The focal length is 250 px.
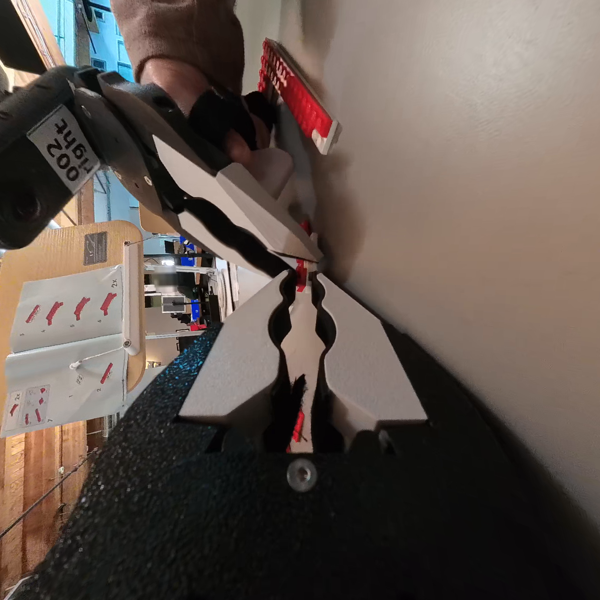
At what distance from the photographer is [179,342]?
10.845ft

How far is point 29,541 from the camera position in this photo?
12.024ft

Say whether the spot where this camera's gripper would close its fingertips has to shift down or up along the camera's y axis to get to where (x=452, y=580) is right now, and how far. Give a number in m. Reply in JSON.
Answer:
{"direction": "down", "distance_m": 0.058}

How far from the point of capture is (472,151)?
0.227 ft

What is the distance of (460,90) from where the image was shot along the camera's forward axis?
0.071 meters

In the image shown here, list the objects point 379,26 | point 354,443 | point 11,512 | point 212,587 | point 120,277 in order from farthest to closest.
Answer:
point 11,512 → point 120,277 → point 379,26 → point 354,443 → point 212,587

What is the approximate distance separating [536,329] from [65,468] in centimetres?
699.1

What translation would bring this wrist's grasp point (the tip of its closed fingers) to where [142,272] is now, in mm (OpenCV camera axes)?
(-291, -36, 312)

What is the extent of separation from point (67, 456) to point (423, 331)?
7037 mm

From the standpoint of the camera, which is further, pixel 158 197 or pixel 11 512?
pixel 11 512

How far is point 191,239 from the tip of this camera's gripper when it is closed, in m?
0.094

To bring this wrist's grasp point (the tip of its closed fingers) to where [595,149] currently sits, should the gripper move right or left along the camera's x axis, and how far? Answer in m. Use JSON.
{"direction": "right", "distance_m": 0.057}

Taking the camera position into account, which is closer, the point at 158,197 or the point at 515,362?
the point at 515,362

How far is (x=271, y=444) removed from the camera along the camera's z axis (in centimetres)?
17.8

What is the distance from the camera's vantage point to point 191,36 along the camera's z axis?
142mm

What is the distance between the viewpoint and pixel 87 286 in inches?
17.31

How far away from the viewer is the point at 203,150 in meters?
0.117

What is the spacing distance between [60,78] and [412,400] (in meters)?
0.235

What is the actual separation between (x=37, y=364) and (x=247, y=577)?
0.538 metres

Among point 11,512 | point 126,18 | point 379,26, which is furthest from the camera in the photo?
point 11,512

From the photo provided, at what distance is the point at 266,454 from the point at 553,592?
0.050 metres

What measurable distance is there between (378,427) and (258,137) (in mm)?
193

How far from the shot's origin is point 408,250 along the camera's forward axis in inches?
3.60

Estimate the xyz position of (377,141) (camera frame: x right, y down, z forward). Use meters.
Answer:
(0.031, -0.064, 0.101)

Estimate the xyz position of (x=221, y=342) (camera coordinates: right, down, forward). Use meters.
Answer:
(-0.027, 0.015, 0.086)

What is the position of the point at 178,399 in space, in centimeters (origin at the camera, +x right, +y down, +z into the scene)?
(-3.3, 2.7, 6.8)

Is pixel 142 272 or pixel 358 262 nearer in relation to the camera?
pixel 358 262
